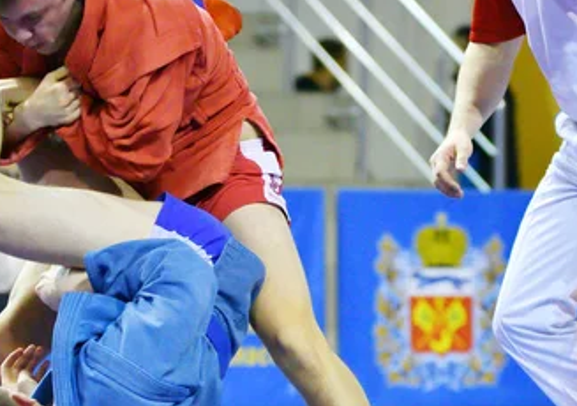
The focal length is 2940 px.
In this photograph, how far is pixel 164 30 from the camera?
5.80 m

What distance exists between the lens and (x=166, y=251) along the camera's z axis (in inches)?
212

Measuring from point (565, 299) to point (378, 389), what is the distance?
587cm

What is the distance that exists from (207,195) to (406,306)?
20.2 ft

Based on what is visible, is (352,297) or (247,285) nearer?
(247,285)

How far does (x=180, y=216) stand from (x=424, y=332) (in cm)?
669

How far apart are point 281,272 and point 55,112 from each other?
605mm

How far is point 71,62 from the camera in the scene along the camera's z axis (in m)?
5.79

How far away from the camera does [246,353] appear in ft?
40.1

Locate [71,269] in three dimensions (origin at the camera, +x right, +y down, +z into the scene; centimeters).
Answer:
(-43, 13, 585)

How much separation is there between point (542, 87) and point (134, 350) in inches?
489

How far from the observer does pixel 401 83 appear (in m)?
19.3

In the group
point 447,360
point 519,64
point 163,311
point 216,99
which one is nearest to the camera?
point 163,311

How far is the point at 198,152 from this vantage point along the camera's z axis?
623cm

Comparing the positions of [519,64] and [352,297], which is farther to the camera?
[519,64]

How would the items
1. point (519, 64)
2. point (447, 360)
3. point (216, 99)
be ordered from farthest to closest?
point (519, 64)
point (447, 360)
point (216, 99)

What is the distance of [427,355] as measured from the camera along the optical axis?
40.6 ft

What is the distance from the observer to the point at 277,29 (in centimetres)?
1716

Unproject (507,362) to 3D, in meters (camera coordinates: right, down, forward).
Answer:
(0.92, 0.67, 12.45)

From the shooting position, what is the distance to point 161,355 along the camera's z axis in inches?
204

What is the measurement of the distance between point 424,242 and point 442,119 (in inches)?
135

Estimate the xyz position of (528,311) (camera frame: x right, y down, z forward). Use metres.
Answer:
(0.54, 0.24, 6.58)

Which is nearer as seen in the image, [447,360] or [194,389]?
[194,389]
